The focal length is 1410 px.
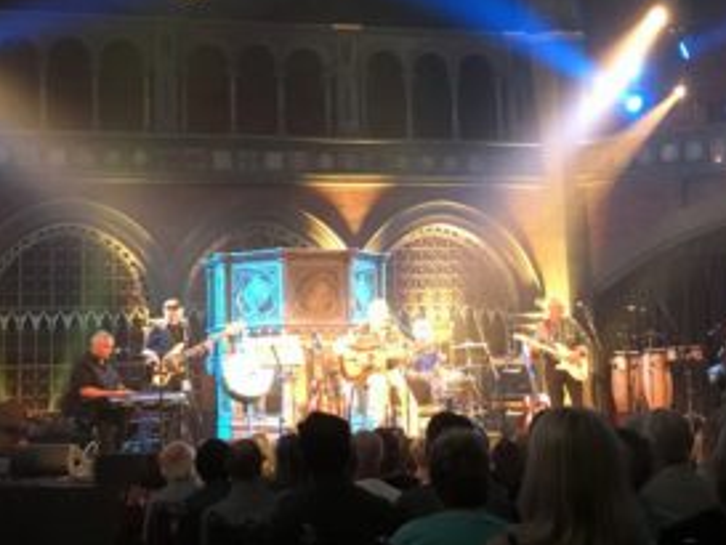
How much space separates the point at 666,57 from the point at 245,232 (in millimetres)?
7599

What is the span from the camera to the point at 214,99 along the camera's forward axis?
21.9 meters

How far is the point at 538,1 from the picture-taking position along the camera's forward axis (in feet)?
73.0

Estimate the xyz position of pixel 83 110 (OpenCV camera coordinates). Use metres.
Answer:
(-4.28, -2.48, 21.26)

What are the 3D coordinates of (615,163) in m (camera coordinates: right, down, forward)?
(3.82, -1.66, 21.49)

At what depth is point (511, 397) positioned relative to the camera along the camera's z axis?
1956 centimetres

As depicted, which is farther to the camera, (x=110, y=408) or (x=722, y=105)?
(x=722, y=105)

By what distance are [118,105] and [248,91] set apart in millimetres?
2093

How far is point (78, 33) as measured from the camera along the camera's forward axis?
66.2 ft

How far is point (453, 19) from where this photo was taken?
24.1 meters

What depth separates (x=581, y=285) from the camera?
21.3 m

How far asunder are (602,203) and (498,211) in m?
1.57

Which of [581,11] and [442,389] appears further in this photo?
[581,11]

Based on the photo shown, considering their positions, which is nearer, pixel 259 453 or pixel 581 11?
pixel 259 453

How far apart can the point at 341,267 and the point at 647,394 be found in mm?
5422

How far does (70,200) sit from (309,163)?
3.59 metres

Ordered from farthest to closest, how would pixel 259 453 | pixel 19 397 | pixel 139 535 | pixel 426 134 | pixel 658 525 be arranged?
pixel 426 134 → pixel 19 397 → pixel 139 535 → pixel 259 453 → pixel 658 525

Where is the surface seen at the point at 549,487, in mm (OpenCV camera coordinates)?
(524, 608, 4049)

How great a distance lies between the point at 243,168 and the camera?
2036 cm

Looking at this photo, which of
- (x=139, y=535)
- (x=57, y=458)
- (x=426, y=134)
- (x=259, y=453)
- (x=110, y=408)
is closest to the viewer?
(x=259, y=453)

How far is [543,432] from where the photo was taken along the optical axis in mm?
4048

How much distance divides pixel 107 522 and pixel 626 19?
14.1 meters

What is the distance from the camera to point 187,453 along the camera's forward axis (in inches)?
380
